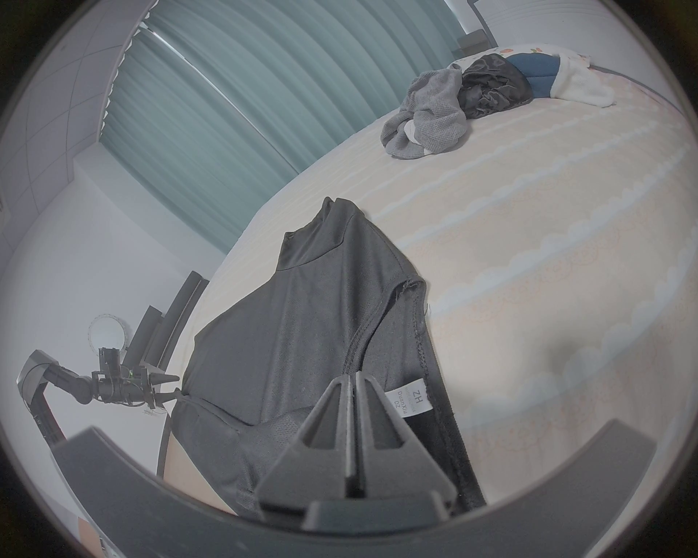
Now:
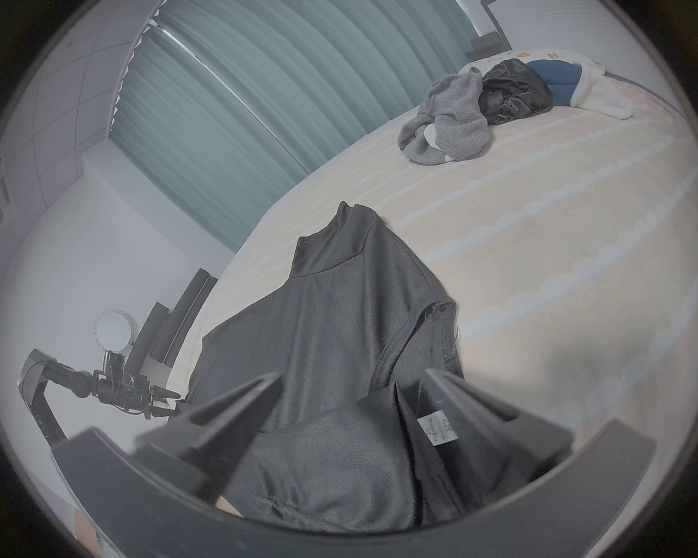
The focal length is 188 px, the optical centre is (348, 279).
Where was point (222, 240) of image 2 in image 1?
[214, 243]
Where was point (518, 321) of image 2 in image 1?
[486, 295]
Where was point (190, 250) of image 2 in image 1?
[182, 253]
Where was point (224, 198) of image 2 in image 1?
[215, 200]
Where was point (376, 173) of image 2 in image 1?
[360, 170]
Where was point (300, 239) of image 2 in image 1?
[286, 234]
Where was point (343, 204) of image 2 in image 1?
[326, 199]
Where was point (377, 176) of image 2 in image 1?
[361, 172]
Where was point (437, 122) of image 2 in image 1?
[415, 118]
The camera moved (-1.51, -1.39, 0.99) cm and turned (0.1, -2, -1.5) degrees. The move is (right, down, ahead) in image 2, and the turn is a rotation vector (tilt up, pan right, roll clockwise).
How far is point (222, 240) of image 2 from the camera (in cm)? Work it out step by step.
Match in image 1: (214, 243)
Lens distortion: too large to triangulate
Depth by eye ≈ 224.3 cm
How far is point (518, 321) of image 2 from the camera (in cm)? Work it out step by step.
Match in image 1: (486, 295)
Lens distortion: too large to triangulate
Depth by eye ≈ 9.5 cm
